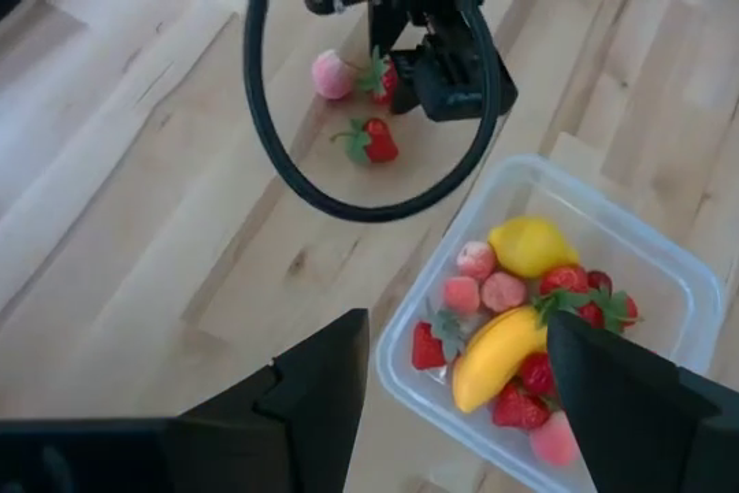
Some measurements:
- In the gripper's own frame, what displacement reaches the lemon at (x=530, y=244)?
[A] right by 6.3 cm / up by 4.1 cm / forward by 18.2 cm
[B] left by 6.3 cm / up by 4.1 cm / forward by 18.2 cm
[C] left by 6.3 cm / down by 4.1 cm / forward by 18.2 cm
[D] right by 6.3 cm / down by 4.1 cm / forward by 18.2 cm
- D
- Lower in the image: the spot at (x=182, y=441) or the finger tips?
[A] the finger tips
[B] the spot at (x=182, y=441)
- B
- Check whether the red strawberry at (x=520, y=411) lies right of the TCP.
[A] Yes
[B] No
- A
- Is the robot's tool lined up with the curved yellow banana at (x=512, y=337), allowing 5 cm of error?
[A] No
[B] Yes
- A
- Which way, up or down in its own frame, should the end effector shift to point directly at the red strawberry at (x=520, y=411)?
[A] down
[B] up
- A
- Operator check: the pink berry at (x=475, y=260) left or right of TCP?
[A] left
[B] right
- B
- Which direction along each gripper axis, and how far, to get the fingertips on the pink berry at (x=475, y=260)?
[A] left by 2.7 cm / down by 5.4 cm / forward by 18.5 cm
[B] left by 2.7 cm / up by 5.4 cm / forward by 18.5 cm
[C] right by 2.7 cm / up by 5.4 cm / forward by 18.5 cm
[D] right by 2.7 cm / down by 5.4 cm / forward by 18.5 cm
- D
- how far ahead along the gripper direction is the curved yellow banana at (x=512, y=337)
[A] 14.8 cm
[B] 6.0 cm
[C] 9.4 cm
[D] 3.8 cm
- A
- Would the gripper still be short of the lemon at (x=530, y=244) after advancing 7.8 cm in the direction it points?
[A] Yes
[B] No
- A
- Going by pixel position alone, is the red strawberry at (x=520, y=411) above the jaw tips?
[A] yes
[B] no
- B
